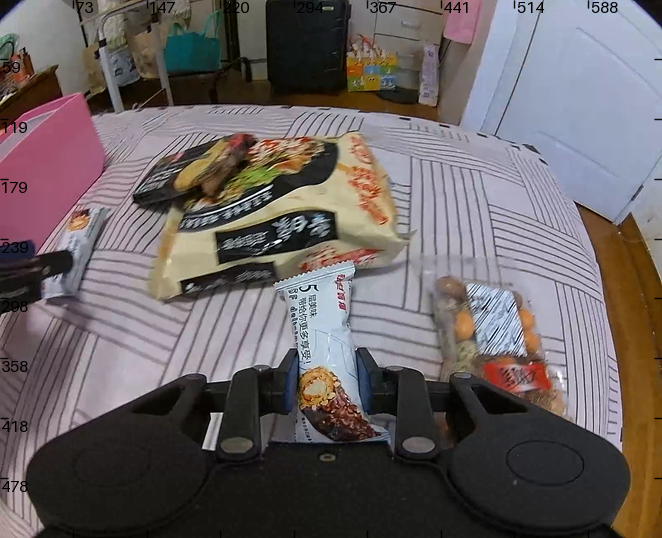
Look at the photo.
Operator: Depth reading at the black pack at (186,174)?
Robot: 19.8cm
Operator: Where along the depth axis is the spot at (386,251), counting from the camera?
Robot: 18.8cm
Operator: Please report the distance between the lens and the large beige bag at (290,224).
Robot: 18.1cm
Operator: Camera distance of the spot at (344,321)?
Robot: 14.1cm
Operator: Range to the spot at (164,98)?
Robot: 105.2cm
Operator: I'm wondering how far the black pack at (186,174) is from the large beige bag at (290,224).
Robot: 9.3cm
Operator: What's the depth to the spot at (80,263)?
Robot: 19.9cm
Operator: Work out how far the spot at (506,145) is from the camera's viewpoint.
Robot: 35.2cm
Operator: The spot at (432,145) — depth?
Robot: 31.5cm
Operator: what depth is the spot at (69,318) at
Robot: 18.1cm
